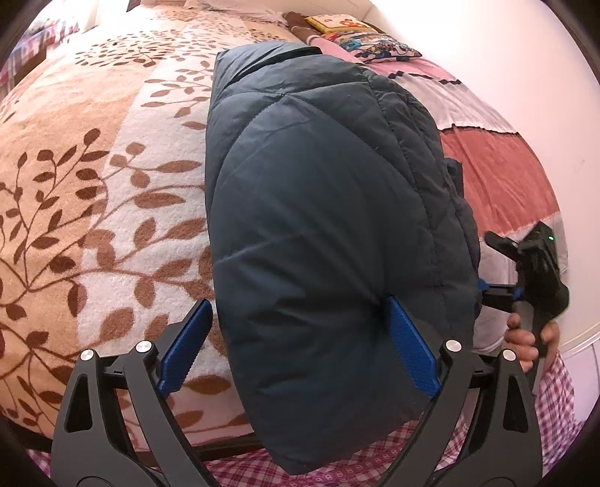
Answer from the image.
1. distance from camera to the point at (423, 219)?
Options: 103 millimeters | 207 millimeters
103 millimeters
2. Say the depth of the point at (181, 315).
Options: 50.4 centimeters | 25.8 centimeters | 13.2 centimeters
13.2 centimeters
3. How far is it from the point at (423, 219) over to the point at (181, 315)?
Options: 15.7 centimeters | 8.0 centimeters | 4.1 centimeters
15.7 centimeters
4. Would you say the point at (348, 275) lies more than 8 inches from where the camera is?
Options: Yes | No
No
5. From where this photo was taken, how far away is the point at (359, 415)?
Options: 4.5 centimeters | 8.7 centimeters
8.7 centimeters
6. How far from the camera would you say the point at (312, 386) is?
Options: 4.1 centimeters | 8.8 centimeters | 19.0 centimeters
8.8 centimeters
